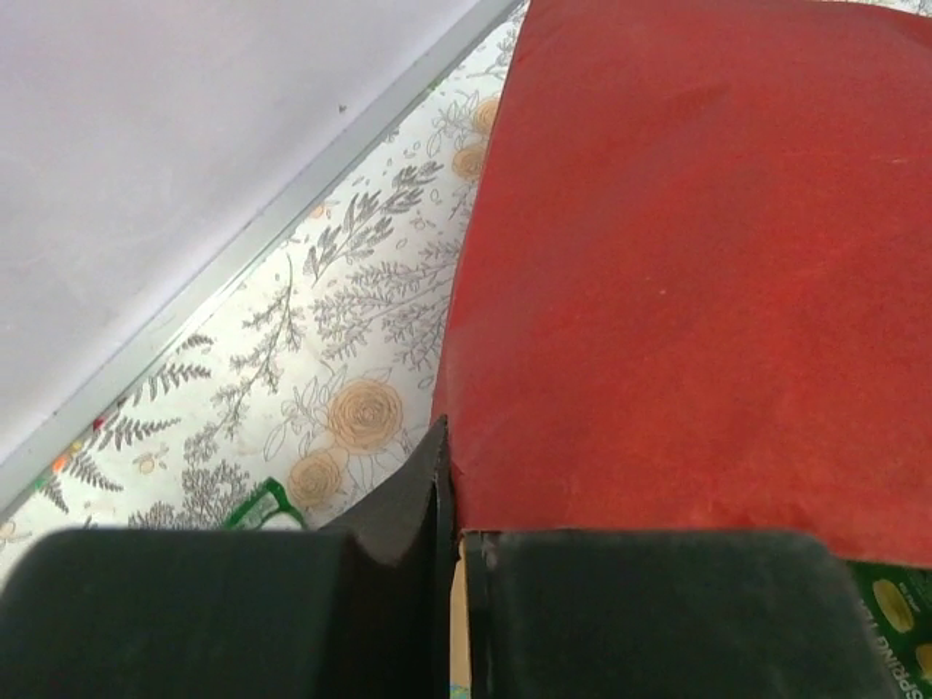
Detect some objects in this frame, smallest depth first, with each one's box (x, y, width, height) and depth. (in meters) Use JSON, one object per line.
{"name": "green snack packet", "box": [223, 478, 86, 52], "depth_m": 0.262}
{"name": "white board", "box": [0, 0, 513, 507], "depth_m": 0.279}

